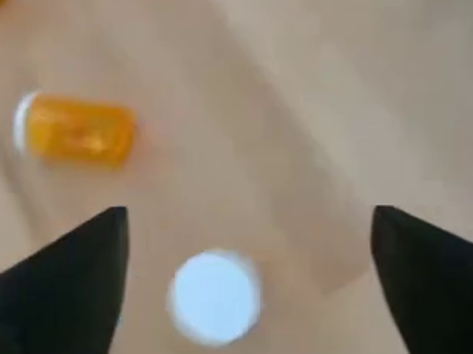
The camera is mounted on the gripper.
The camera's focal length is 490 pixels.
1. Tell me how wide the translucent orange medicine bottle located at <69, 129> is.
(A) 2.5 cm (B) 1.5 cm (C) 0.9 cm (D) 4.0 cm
(D) 4.0 cm
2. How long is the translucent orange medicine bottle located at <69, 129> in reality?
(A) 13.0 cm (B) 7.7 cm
(B) 7.7 cm
